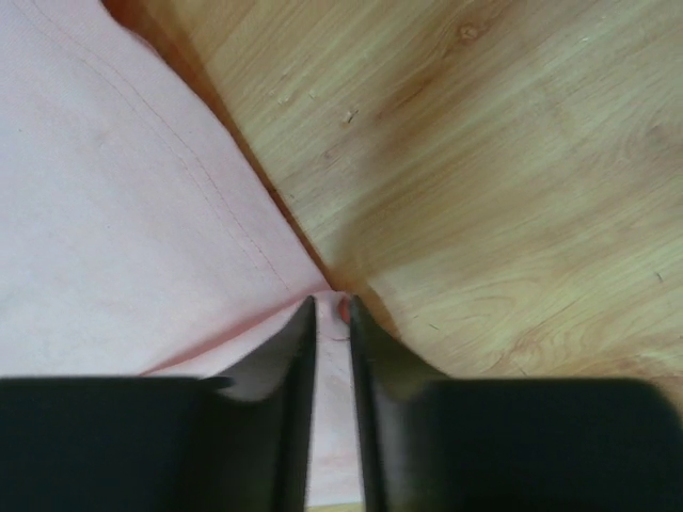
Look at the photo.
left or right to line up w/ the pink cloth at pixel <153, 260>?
left
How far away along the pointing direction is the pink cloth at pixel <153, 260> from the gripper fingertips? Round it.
3 cm
